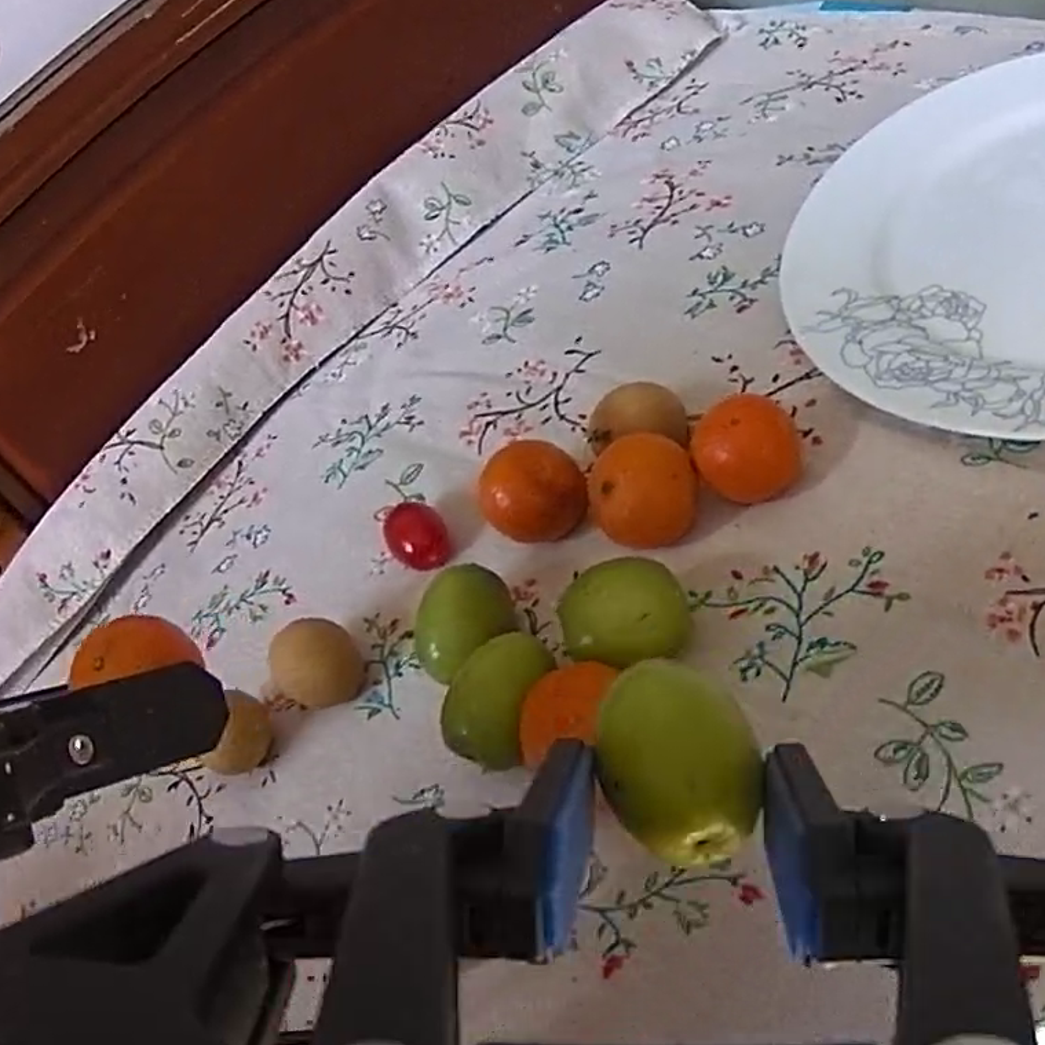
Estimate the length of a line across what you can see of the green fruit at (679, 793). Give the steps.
Physical span ≈ 3.0 cm
Edges: (679, 664), (679, 865)
Span in pixels = 865 - 664 = 201 px
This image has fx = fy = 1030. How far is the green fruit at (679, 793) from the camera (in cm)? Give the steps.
Distance = focal length × physical span / span in pixels = 1030 × 3.0 / 201 = 15.4 cm
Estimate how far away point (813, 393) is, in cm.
31.1
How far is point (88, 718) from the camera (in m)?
0.146
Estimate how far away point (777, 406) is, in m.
0.285
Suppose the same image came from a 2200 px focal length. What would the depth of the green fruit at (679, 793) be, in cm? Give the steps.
Distance = focal length × physical span / span in pixels = 2200 × 3.0 / 201 = 32.8 cm
